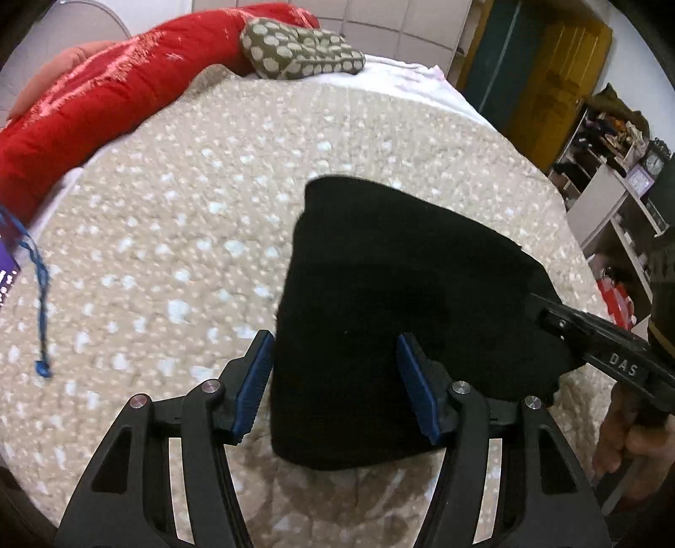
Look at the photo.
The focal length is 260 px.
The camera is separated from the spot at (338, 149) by 296 mm.
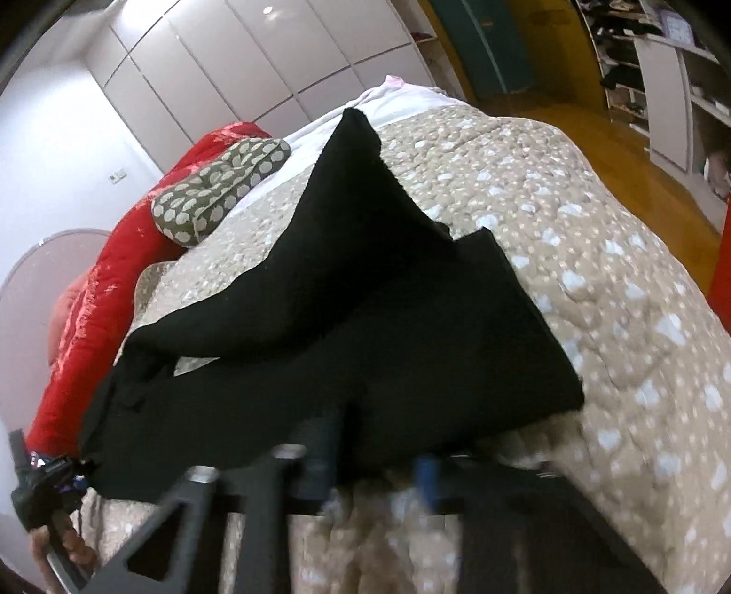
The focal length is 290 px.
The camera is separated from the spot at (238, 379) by 174 mm.
